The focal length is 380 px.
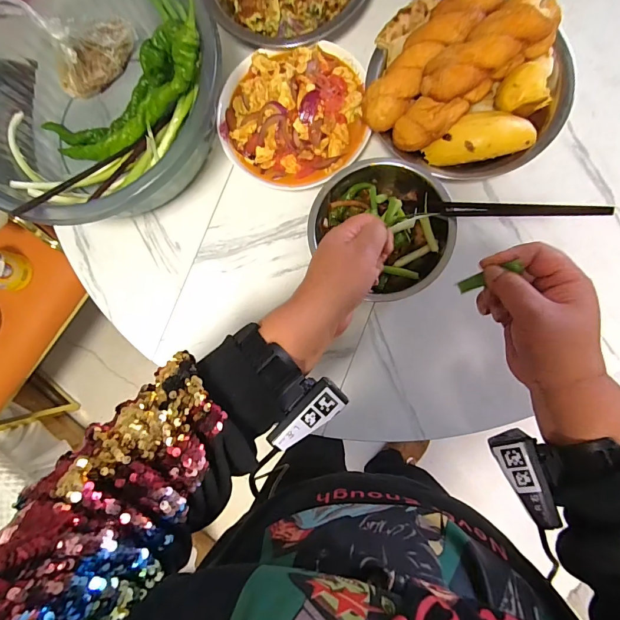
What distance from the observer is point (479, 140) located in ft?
1.38

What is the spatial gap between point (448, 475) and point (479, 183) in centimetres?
91.3

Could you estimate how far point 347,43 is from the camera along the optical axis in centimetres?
53.7

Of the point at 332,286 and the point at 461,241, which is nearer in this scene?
the point at 332,286

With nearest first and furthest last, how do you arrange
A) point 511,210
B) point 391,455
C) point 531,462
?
point 531,462 < point 511,210 < point 391,455

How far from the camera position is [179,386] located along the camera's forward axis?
271 millimetres

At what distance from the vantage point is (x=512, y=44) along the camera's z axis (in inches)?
15.79

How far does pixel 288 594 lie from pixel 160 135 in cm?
52.9

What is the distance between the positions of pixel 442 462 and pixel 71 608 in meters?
1.11

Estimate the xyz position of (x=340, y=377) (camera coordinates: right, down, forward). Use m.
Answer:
(0.039, 0.086, 0.487)

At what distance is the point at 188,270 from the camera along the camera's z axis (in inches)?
20.88

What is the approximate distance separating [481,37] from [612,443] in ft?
1.32

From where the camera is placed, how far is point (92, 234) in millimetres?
544

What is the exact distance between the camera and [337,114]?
473 millimetres

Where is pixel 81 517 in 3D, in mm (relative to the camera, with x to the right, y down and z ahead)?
(-135, 122, 225)

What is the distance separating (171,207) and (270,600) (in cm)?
48.5

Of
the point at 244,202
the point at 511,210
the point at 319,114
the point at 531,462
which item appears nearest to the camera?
the point at 531,462

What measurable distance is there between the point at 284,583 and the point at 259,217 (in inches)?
16.69

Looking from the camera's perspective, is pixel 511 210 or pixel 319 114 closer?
pixel 511 210

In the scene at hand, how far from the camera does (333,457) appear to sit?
0.93 metres

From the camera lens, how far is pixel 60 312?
997 millimetres

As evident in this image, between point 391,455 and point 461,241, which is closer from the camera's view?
point 461,241

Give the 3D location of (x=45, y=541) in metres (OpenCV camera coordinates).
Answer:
(-0.142, 0.125, 0.205)
